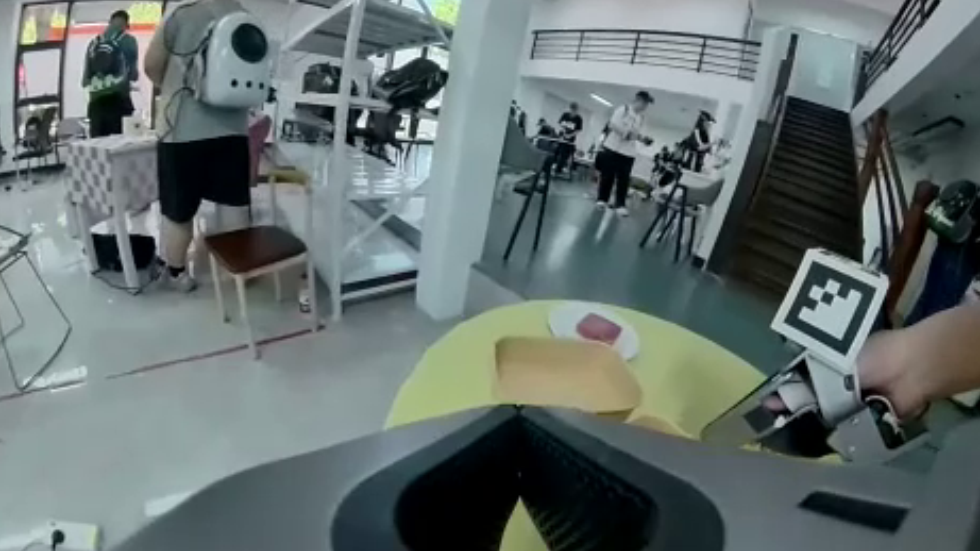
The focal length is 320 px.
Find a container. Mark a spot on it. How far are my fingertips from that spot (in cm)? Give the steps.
Where the fingertips would meet: pixel (545, 394), depth ≈ 11.0 cm
Container: pixel (566, 373), depth ≈ 39.8 cm
Ahead = object depth - fingertip depth = 39.8 - 11.0 = 28.8 cm
Right of the fingertips ≈ 4.9 cm
Down from the fingertips ≈ 11.1 cm
Straight-line distance = √(ahead² + right² + down²) = √(28.8² + 4.9² + 11.1²) = 31.3 cm
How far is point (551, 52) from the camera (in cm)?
677.3
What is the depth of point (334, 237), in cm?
124.8
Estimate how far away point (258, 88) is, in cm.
106.6
